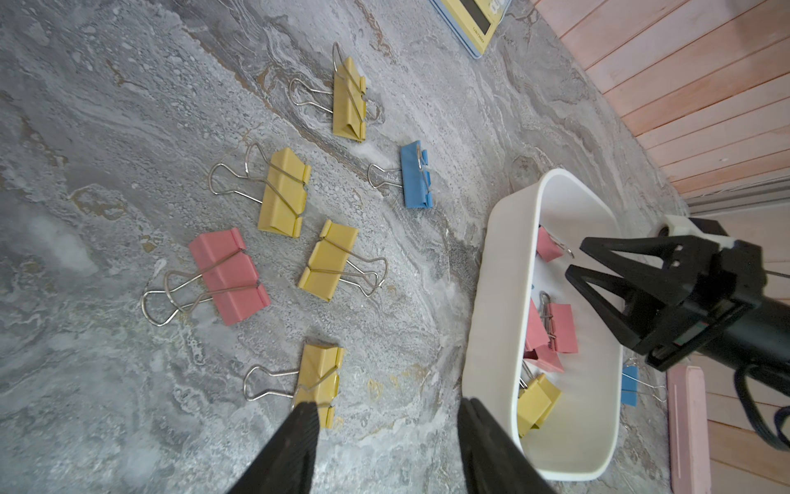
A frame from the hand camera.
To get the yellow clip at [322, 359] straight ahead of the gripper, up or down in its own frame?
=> Down.
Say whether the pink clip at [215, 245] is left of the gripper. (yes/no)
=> Yes.
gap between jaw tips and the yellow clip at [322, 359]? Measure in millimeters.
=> 92 mm.
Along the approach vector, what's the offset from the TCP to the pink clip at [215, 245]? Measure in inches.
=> 3.1 in.
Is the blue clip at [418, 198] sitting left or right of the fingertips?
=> Right.
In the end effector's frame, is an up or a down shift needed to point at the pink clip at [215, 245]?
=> Up.
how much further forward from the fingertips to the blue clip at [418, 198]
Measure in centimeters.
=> 16.4 cm.
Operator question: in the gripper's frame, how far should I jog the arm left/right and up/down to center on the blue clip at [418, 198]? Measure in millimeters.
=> Right by 25 mm, up by 21 mm.
